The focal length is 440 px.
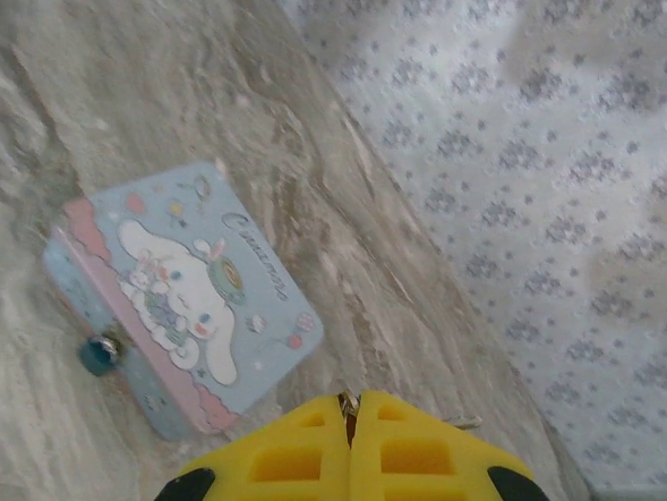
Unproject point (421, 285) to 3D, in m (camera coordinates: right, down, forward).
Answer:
(0.120, 0.047, 0.599)

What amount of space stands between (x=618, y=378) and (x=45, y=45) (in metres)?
0.78

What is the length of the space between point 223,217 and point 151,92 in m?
0.19

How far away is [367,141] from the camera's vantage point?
0.66m

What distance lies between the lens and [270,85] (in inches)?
22.13

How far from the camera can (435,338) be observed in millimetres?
574

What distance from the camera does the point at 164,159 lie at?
422 mm

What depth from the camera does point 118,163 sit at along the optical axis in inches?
15.34

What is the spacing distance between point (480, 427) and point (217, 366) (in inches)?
15.93

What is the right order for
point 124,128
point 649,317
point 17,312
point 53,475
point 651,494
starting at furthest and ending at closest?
point 651,494 → point 649,317 → point 124,128 → point 17,312 → point 53,475

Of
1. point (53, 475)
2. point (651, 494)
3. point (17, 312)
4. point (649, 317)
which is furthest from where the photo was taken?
point (651, 494)

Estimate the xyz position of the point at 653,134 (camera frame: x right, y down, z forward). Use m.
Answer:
(0.357, -0.129, 0.479)

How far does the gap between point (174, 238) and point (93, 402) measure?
127mm

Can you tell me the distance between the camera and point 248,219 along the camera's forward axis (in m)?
0.36

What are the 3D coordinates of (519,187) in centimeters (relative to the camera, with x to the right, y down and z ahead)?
(24.7, -8.4, 58.1)

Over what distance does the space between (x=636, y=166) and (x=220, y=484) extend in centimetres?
58.6

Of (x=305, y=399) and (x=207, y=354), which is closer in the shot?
(x=207, y=354)

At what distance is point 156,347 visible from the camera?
0.907ft

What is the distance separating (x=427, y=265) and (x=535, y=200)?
16.7 cm

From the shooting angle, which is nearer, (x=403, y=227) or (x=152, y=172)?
(x=152, y=172)

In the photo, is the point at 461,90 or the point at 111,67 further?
the point at 461,90

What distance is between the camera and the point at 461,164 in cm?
61.1

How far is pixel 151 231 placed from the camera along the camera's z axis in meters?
0.30
